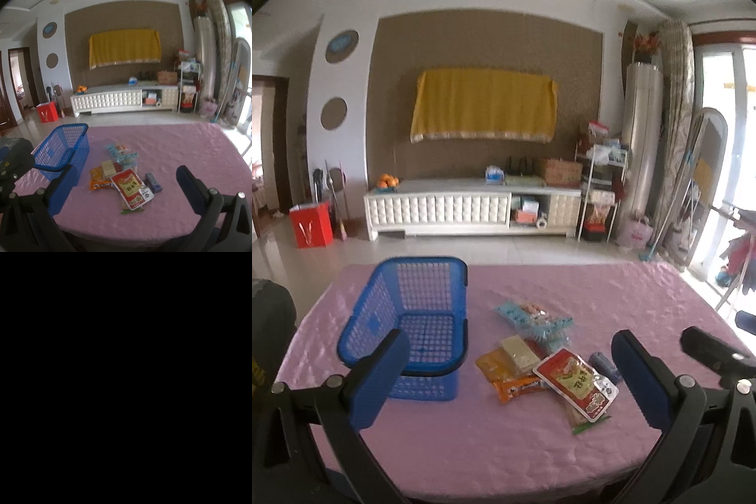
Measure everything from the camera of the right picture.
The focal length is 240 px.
Tell me the distance from the camera to the red packet @ (x=578, y=382). Round it.
=> About 13 in
For the log: distance between the empty blue basket @ (x=413, y=310) and the red packet @ (x=578, y=382)? Round it.
=> About 14 in
Q: distance between the point at (x=538, y=380) and the point at (x=693, y=248)? Round it.
=> About 78 in
How far from the camera would you say the empty blue basket @ (x=413, y=310) is? Round it.
=> About 19 in
I need to know: is the point at (x=538, y=380) nearer the camera than the point at (x=693, y=248) is?
=> Yes
